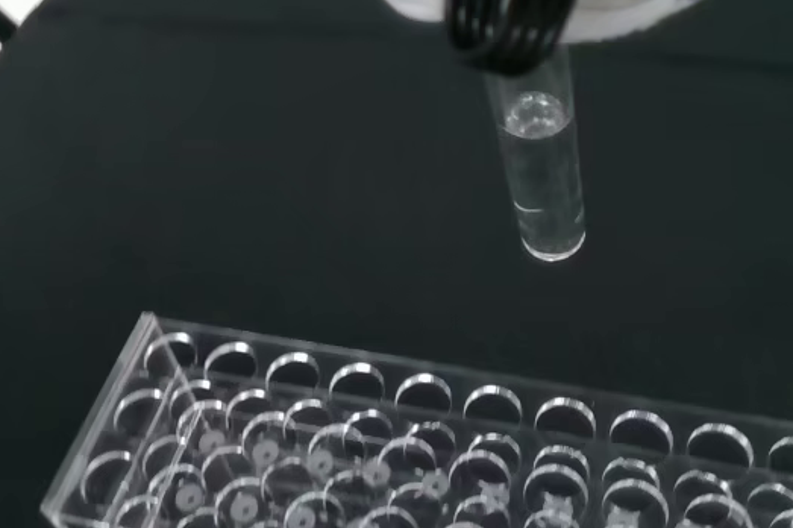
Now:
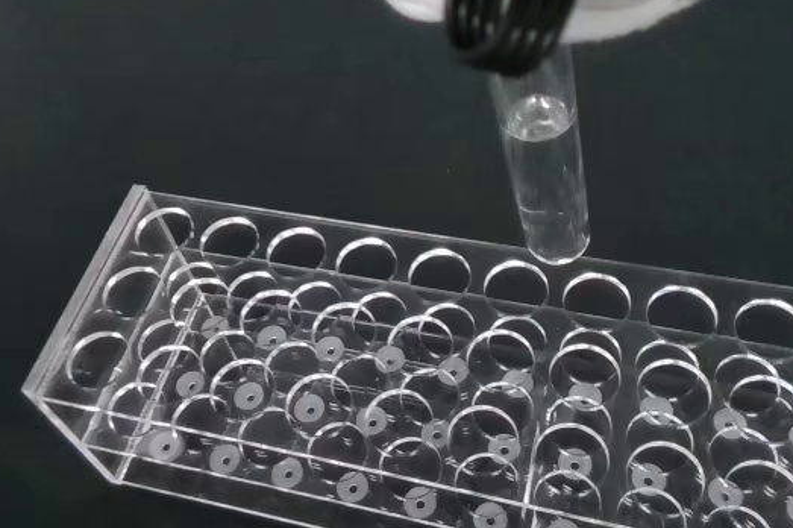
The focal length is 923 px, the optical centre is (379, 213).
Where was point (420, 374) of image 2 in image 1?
[405, 490]
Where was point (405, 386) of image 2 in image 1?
[392, 503]
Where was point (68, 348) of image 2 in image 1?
[82, 468]
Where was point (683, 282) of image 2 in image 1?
[642, 408]
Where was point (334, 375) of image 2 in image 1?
[326, 492]
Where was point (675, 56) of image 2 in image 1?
[633, 189]
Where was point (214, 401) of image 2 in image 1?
[217, 519]
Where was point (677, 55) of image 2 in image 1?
[634, 188]
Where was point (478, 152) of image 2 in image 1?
[456, 275]
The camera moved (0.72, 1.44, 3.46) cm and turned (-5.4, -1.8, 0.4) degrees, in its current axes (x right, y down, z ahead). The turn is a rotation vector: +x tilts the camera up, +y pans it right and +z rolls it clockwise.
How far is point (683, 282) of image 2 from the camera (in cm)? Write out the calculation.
Match in image 1: (642, 408)
Lens distortion: small
Corrected for the turn = (642, 408) rotated by (5.4, 1.8, -0.4) degrees = (670, 318)
Disparity in y = 318 − 282 = 36 px
Pixels from centre = 318 − 213 = 105 px
Depth = (focal length × move down − pixels from centre × move ahead) / disparity = (923 × 1.44 − 105 × 3.46) / 36 = (1329.12 − 363.3) / 36 = 965.82 / 36 = 26.8 cm
